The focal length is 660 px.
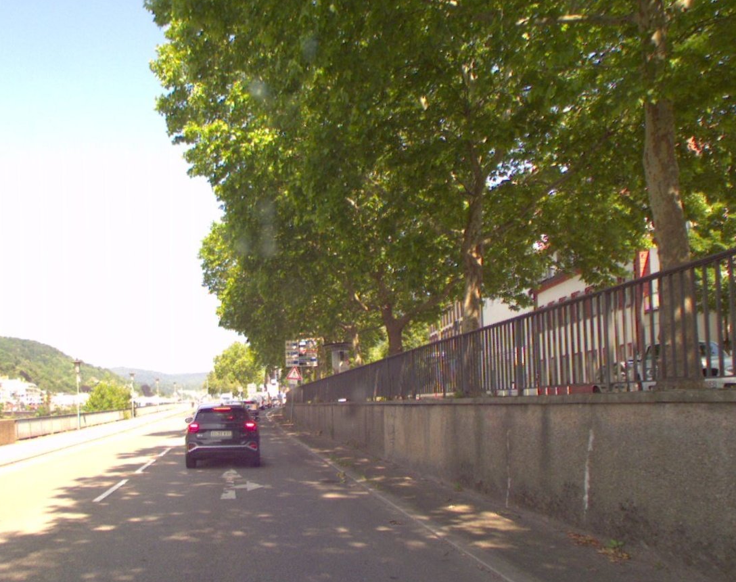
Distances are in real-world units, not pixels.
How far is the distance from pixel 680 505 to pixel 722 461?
1.87 ft

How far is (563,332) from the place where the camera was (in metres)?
7.78

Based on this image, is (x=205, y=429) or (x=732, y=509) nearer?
(x=732, y=509)

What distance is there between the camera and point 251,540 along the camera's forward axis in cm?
659

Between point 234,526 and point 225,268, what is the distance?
1325 inches

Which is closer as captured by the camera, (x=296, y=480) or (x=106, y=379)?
(x=296, y=480)

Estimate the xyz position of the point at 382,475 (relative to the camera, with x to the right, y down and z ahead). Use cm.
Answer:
(22, 336, 1222)

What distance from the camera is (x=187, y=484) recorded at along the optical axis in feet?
37.3

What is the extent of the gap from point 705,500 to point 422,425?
7.37 metres

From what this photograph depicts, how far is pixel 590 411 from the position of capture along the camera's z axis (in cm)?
692

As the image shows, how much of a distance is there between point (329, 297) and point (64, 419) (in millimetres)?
17336

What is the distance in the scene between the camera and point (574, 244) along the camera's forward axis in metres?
26.5

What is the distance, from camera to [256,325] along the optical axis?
40.3 m

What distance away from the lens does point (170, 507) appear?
8.79 meters

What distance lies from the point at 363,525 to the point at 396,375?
749cm

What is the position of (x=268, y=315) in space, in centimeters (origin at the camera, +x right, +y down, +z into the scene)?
(-618, 130, 3968)

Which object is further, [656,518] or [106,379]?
[106,379]

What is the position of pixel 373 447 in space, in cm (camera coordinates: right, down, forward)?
(6, 387, 1664)

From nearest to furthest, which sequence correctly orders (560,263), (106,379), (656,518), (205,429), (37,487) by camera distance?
(656,518)
(37,487)
(205,429)
(560,263)
(106,379)

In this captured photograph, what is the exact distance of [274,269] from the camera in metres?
27.3

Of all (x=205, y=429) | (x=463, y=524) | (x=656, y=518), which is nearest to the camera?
(x=656, y=518)

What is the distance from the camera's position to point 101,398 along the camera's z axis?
5205 centimetres

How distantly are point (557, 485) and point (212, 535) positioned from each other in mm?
3784
